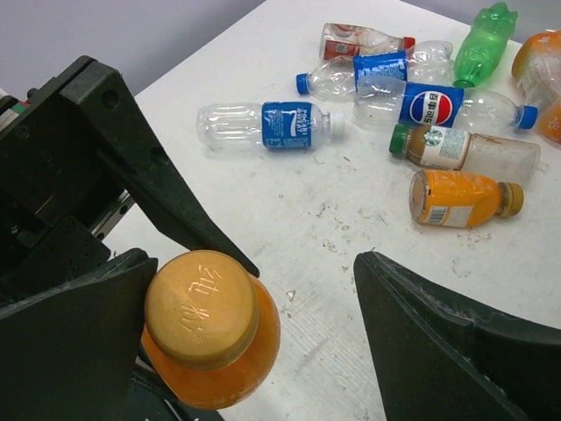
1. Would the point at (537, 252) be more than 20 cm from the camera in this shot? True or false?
true
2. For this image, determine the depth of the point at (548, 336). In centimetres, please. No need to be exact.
7 cm or so.
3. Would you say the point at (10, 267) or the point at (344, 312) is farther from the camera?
That's the point at (344, 312).
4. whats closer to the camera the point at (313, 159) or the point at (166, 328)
That's the point at (166, 328).
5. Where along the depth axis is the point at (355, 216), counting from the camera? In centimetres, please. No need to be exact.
50 cm.
